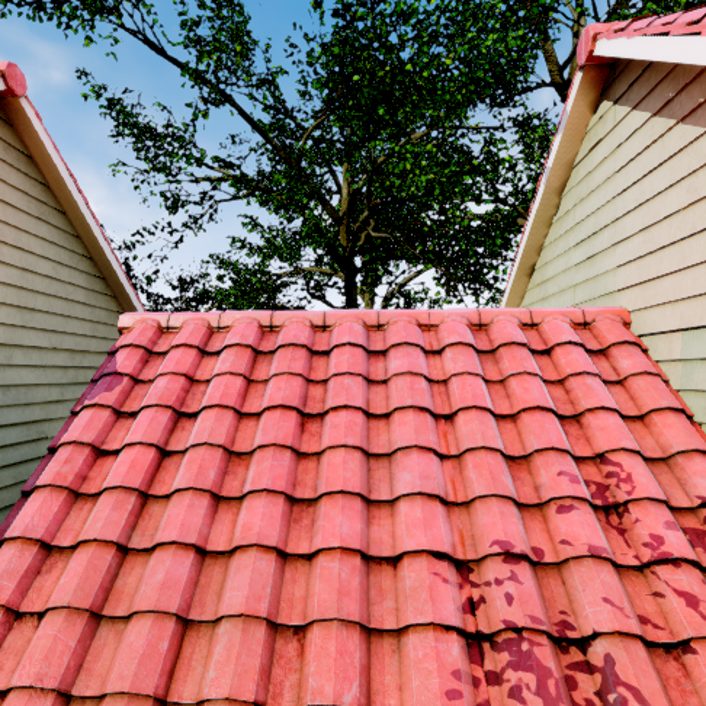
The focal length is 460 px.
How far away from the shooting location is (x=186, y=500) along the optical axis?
3242 millimetres

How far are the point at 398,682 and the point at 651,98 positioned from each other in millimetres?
5270

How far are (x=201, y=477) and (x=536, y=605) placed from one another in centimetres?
237

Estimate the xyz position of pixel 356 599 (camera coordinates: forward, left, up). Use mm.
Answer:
(2735, -14, -1492)

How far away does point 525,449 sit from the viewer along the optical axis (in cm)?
364

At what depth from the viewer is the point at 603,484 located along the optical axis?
11.2 feet

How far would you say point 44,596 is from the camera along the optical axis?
2.80 m

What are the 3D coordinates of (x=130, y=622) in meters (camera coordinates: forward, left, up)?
(2.67, 1.36, -1.65)

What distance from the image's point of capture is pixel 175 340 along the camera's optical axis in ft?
15.3

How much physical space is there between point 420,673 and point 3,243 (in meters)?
6.37

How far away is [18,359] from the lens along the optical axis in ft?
18.7

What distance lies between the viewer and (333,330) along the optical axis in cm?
486

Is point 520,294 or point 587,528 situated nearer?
point 587,528

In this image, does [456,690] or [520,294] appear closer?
[456,690]

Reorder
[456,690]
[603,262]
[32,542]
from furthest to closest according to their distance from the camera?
[603,262]
[32,542]
[456,690]

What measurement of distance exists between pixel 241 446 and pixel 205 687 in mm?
1685

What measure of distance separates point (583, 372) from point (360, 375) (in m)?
1.93

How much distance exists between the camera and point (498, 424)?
12.7 ft

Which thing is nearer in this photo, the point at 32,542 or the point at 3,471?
the point at 32,542

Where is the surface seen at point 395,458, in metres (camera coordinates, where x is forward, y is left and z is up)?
(3.57, -0.32, -0.82)

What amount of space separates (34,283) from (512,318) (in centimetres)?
602

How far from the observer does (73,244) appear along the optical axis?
6.89 metres

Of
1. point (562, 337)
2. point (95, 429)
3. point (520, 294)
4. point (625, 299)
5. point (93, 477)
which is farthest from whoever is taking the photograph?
point (520, 294)
